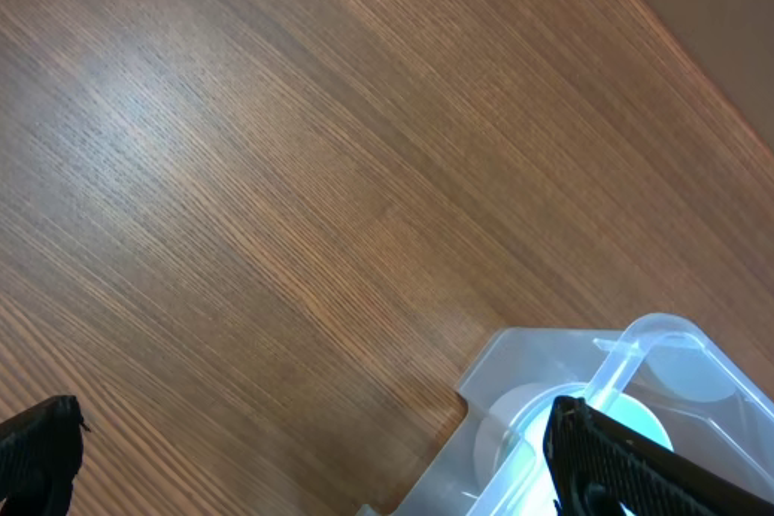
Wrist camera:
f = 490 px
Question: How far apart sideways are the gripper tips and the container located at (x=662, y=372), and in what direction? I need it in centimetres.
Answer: right: 19.9 centimetres

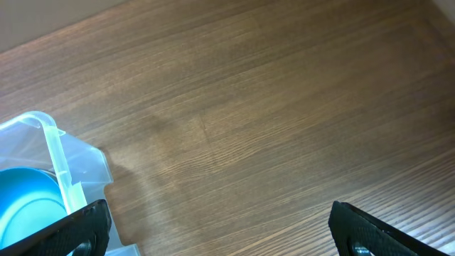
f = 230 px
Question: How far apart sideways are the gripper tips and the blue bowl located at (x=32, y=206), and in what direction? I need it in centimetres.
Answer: left: 28.7 centimetres

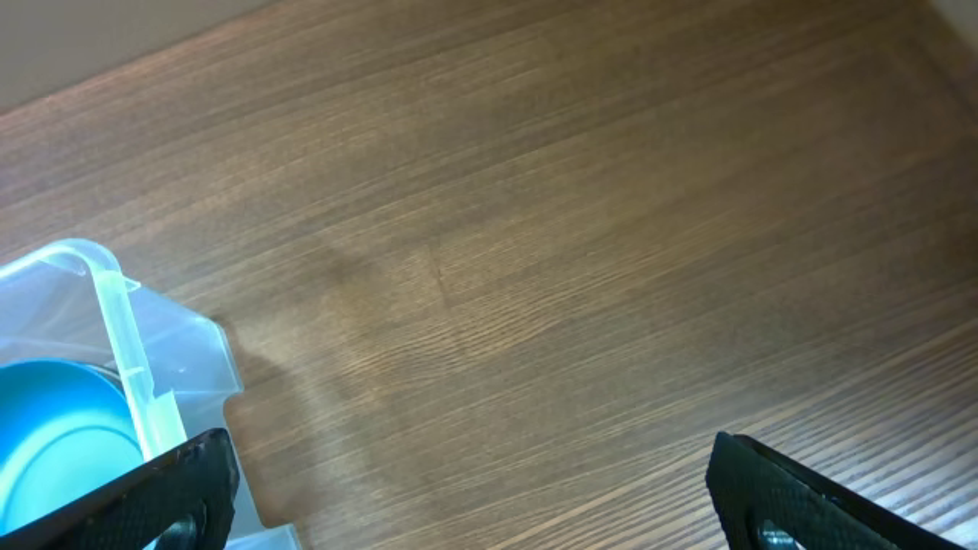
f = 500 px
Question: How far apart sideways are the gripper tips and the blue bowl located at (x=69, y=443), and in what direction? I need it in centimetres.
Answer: left: 28.7 centimetres

